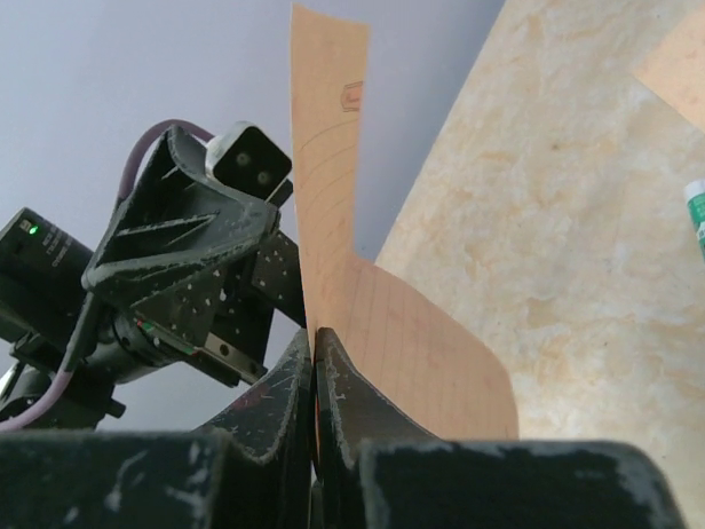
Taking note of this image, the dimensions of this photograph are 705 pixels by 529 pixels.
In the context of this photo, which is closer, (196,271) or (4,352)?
(196,271)

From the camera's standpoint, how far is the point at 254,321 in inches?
10.61

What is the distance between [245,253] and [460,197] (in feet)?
1.54

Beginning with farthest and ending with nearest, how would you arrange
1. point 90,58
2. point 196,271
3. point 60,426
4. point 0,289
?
point 90,58 → point 60,426 → point 0,289 → point 196,271

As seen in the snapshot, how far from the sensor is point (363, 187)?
754 mm

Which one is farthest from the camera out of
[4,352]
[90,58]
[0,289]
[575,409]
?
[4,352]

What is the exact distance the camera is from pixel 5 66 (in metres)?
0.56

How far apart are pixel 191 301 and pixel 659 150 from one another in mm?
362

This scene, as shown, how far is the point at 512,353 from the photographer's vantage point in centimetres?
43.3

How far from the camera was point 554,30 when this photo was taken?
56.2 cm

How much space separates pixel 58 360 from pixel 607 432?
354mm

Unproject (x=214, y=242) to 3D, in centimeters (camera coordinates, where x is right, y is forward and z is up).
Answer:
(-4.9, 17.4, 0.8)

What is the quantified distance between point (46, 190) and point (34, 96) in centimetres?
11.4

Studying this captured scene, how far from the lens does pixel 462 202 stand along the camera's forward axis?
23.20 inches

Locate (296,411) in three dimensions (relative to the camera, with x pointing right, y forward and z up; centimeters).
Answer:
(-1.0, 8.7, -2.6)

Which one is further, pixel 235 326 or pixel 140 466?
pixel 235 326

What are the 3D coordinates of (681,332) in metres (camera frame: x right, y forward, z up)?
(0.208, 0.320, -0.043)

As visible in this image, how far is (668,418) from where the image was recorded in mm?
306

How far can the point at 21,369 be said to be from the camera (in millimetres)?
325

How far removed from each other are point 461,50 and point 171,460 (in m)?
0.81

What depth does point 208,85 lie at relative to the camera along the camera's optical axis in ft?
2.11

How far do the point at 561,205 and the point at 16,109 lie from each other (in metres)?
0.62
